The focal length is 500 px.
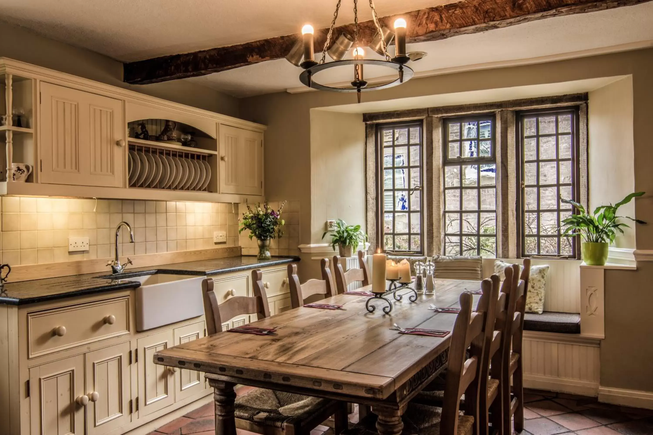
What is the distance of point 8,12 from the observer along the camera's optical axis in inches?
112

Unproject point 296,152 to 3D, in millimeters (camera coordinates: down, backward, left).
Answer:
(-613, -4648, 285)

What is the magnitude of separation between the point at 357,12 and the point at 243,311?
5.95 ft

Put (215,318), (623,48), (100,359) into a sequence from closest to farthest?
1. (215,318)
2. (100,359)
3. (623,48)

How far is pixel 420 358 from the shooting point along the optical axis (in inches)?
65.6

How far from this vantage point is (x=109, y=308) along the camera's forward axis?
2842 millimetres

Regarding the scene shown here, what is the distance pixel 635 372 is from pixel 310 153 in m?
3.07

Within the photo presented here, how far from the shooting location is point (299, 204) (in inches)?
183

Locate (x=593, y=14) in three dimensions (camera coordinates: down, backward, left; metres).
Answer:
(-1.20, -2.92, -1.57)

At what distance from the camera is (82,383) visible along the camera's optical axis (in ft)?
8.80

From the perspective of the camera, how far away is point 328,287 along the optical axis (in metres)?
3.15

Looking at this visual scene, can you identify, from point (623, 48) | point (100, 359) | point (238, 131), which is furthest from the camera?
point (238, 131)

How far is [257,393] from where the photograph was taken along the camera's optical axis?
7.50 ft

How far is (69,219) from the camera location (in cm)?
331

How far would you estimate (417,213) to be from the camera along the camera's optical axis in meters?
4.83

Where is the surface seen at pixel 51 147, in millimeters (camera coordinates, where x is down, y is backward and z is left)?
(-409, -2906, 1614)

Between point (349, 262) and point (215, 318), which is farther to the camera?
point (349, 262)

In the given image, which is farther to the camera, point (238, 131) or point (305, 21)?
point (238, 131)

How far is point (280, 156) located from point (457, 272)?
195 cm

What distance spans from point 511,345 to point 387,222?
226 centimetres

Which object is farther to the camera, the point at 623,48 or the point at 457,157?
the point at 457,157

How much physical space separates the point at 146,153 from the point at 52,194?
3.12ft

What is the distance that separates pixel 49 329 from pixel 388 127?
347 centimetres
